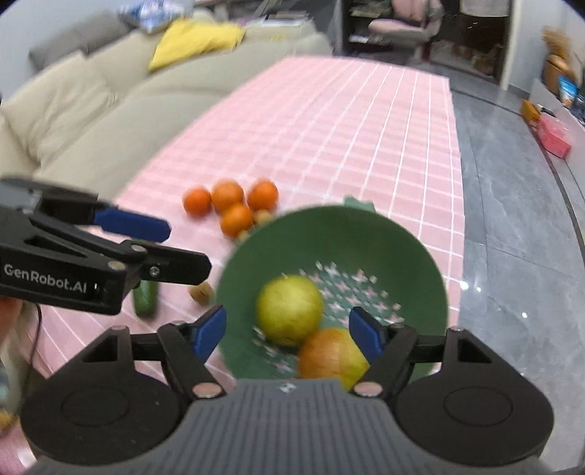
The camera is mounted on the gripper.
(1) So how far away from us is point (181, 191) in this picture?
[1] 0.22 metres [2] 0.43 metres [3] 0.83 metres
Solution: [2]
(2) Point (75, 326) — depth?
[1] 0.14 metres [2] 0.30 metres [3] 0.07 metres [4] 0.62 metres
Solution: [2]
(3) Can you tell if point (361, 120) is closer to the camera than point (280, 366)?
[1] Yes [2] No
Solution: [2]
(4) For this image, determine the depth of point (312, 43).
[1] 0.55 metres [2] 1.18 metres
Solution: [2]
(5) Is point (268, 243) nearer the camera than point (157, 103), or is it the reverse?
[1] point (268, 243) [2] point (157, 103)
Solution: [1]
